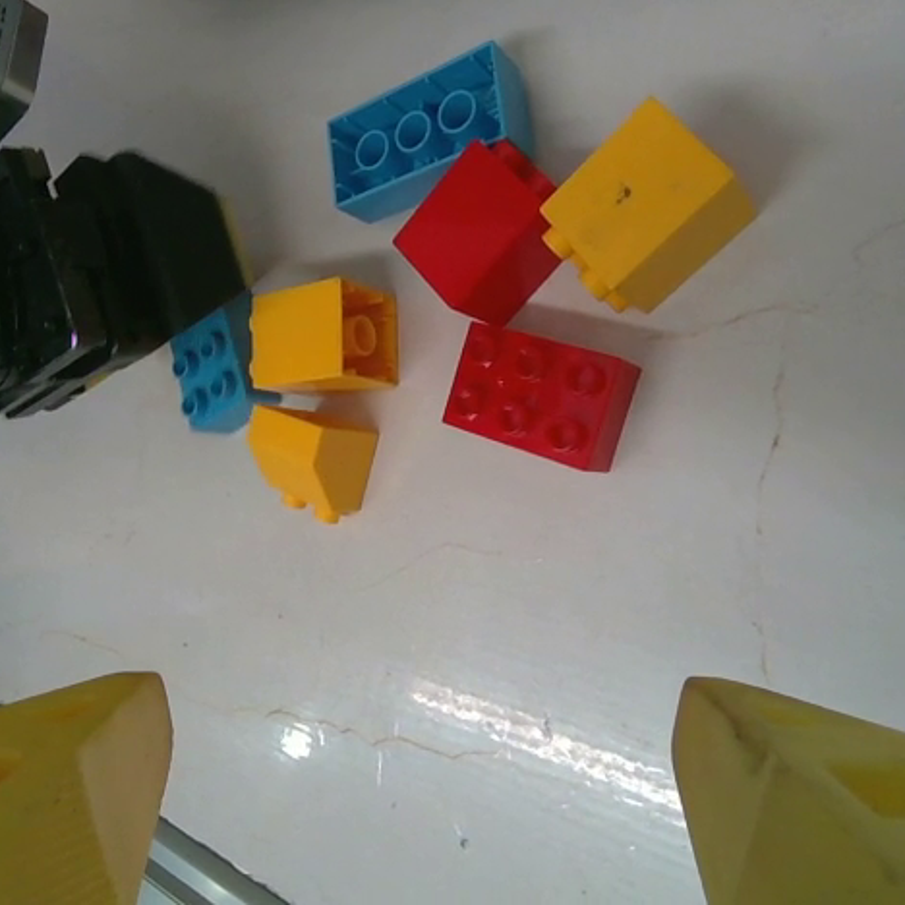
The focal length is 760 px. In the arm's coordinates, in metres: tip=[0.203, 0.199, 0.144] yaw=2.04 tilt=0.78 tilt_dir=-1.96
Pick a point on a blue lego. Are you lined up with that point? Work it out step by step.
Blue lego: at (432, 128)
Going straight down, the gripper lands at: (685, 604)
Offset right in the image ≈ -0.066 m
Offset up in the image ≈ 0.141 m
Image right, in the arm's axes = (cos(yaw), sin(yaw)) = (cos(2.04), sin(2.04)) = (-0.452, 0.892)
Image up, in the arm's axes = (-sin(yaw), cos(yaw)) = (-0.892, -0.452)
Move = offset right · image right + offset up · image up = -0.066 · (-0.452, 0.892) + 0.141 · (-0.892, -0.452) = (-0.096, -0.123) m
Goal = tip + move = (0.203, 0.199) + (-0.096, -0.123) = (0.107, 0.076) m
Length of the move = √((-0.096)² + (-0.123)²) = 0.156 m
Lined up (within 0.02 m)? 0.156 ≥ 0.02, so no
